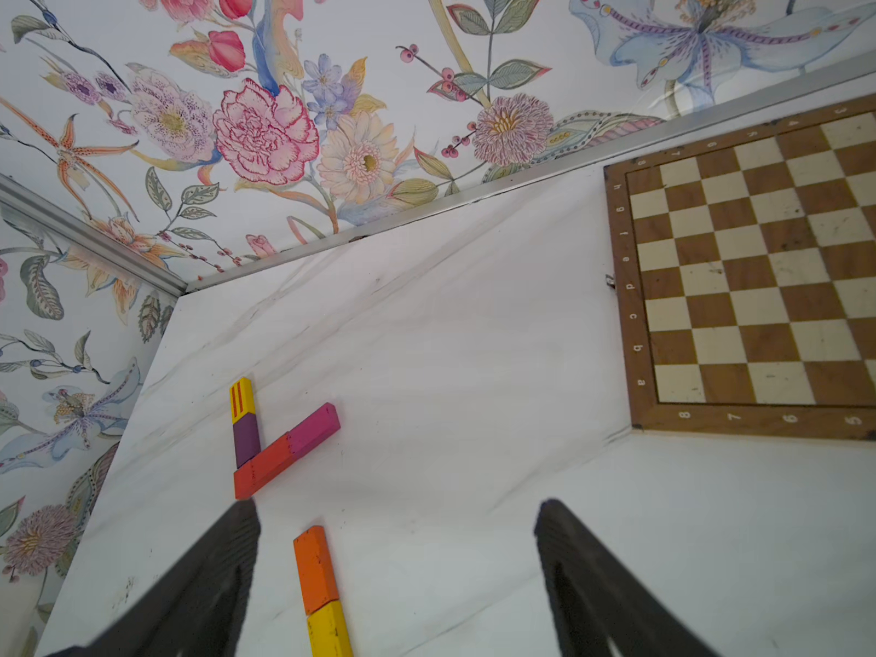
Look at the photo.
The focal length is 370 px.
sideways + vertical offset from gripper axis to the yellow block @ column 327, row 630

left 5.6cm, down 26.8cm

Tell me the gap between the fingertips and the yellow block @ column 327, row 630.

29.2cm

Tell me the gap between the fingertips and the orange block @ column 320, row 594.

29.5cm

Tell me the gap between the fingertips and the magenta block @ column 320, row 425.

32.6cm

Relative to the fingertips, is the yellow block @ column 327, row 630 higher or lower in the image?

lower

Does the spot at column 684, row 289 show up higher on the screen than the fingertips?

yes

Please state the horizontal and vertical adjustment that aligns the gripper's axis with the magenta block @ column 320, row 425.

left 8.3cm, down 19.4cm

